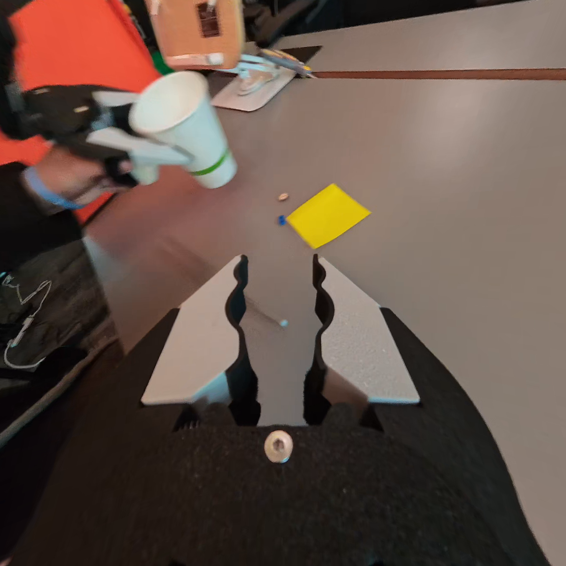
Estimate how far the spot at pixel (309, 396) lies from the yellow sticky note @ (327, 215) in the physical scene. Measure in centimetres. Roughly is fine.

21 cm or so.

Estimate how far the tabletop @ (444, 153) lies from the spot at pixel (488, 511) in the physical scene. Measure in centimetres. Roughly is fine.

34 cm or so.

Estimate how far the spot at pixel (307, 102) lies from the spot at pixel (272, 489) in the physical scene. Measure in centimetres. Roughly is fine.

56 cm or so.

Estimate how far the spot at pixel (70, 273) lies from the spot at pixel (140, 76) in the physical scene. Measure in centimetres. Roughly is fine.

212 cm or so.

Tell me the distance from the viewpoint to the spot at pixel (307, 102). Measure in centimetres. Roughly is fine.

It's 45 cm away.

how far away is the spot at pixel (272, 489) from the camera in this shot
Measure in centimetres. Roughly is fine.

4 cm.

